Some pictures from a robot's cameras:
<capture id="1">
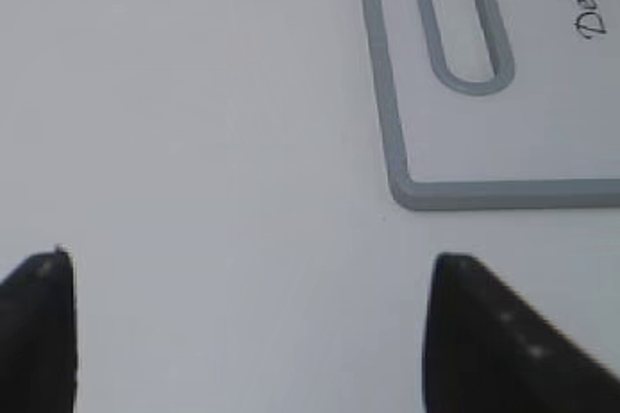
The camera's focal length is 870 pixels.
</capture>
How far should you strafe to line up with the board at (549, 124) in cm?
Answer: 14.2 centimeters right
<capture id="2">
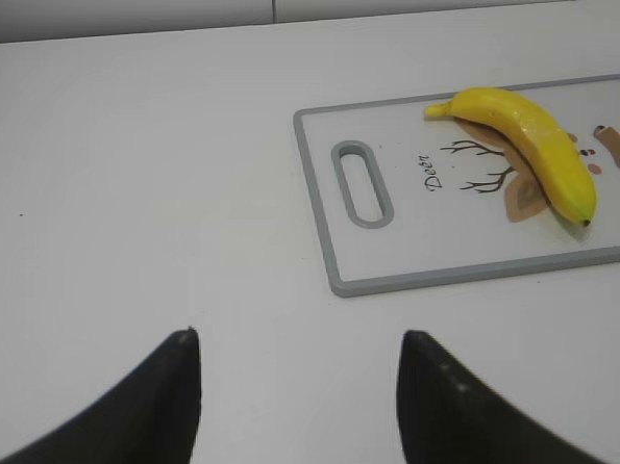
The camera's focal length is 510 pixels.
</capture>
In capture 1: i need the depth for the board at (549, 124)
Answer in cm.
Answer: 40.7 centimeters
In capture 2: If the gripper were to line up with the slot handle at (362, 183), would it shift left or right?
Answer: Right
